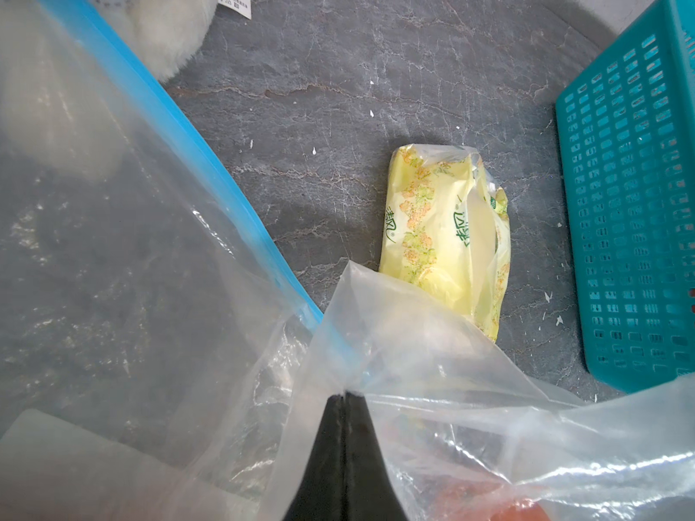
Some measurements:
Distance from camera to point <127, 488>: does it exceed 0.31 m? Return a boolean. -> False
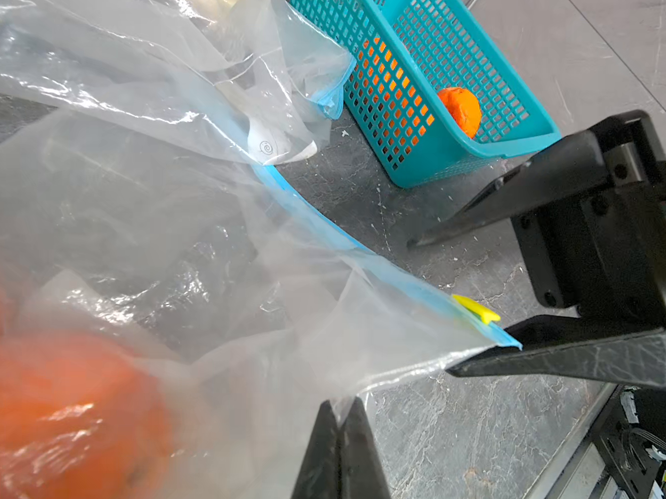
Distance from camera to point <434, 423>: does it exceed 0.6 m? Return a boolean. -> False
